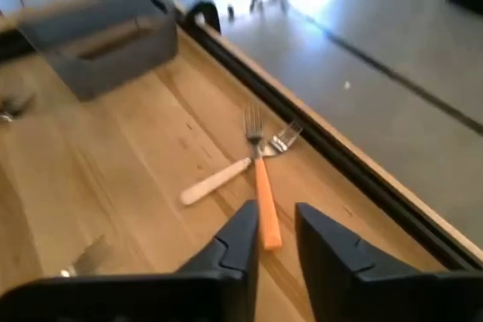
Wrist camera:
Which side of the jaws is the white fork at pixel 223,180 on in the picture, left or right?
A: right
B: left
B

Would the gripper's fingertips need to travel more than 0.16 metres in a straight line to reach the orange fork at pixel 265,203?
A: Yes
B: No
A

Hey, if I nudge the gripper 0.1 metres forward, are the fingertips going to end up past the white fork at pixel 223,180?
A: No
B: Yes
A

